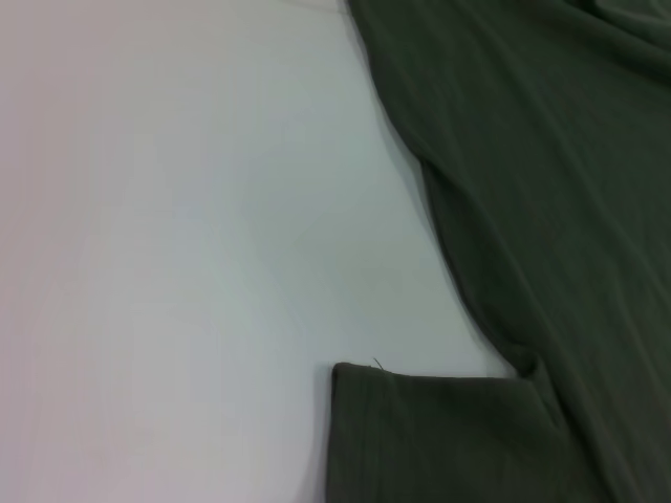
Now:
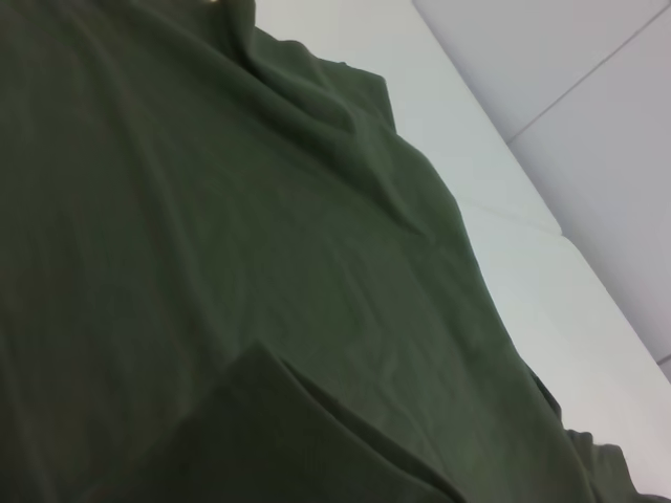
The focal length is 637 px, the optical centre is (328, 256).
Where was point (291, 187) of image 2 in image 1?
[657, 118]
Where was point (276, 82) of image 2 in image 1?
[626, 23]
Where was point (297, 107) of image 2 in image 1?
[650, 43]
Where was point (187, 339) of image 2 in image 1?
[608, 249]
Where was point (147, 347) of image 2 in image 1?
[582, 254]
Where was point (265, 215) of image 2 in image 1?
[641, 146]
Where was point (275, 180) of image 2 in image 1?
[641, 114]
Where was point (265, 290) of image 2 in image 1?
[657, 211]
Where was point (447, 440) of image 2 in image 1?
out of view
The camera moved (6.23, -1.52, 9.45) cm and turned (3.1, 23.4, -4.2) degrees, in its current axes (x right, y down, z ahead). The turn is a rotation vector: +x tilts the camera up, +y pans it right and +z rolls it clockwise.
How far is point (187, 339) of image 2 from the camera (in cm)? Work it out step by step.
Same point in image 1: (608, 249)
Lens distortion: small
Without the rotation = (608, 249) rotated by (-3.1, -23.4, 4.2) degrees = (331, 293)
Parallax in x = 331 - 187 = 144 px
Pixels from centre = 331 - 328 = 3 px
Depth = (focal length * move right - pixels from centre * move ahead) / parallax = (637 * 6.23 - 3 * 9.45) / 144 = (3968.51 - 28.35) / 144 = 3940.16 / 144 = 27.4 cm
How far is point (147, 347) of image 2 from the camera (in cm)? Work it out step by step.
Same point in image 1: (582, 254)
Lens distortion: small
Without the rotation = (582, 254) rotated by (-3.1, -23.4, 4.2) degrees = (308, 296)
Parallax in x = 308 - 147 = 161 px
Pixels from centre = 308 - 328 = -20 px
Depth = (focal length * move right - pixels from centre * move ahead) / parallax = (637 * 6.23 - (-20) * 9.45) / 161 = (3968.51 - (-189)) / 161 = 4157.51 / 161 = 25.8 cm
